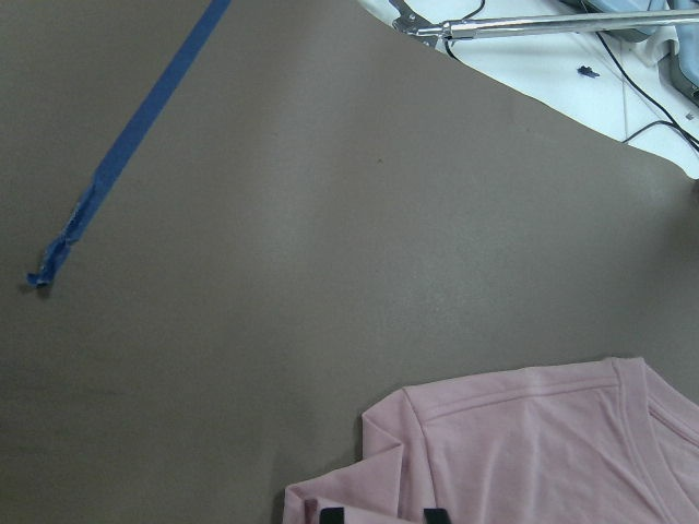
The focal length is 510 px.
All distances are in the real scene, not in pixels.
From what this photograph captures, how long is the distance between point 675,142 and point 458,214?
1.571 feet

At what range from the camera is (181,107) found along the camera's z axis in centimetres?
26.1

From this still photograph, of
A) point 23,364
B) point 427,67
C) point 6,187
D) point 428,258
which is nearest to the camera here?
point 23,364

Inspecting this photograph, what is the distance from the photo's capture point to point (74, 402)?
0.189m

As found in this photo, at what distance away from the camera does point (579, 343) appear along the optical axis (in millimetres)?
285

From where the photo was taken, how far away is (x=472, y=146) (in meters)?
0.324

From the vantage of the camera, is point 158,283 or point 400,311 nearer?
point 158,283

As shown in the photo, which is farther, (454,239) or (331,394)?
(454,239)

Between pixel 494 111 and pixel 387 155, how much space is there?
0.101 metres

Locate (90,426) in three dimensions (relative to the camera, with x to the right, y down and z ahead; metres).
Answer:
(-0.096, 0.060, 0.187)

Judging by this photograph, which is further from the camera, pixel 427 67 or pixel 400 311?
pixel 427 67

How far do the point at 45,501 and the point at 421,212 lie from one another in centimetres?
21.5

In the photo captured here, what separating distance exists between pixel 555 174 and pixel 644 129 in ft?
1.170

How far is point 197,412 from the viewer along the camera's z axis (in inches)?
7.95

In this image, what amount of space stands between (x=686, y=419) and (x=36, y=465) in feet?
1.049

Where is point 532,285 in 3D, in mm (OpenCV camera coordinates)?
(105, 12, 291)

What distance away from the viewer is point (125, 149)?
0.789ft

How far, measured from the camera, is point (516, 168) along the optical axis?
33.0 centimetres

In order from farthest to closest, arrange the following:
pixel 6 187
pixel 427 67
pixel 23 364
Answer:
pixel 427 67 → pixel 6 187 → pixel 23 364

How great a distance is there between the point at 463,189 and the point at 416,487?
17.1 centimetres

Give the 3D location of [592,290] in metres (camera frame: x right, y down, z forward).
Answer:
(0.146, 0.016, 0.306)

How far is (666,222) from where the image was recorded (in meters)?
0.360

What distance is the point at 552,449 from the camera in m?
0.249
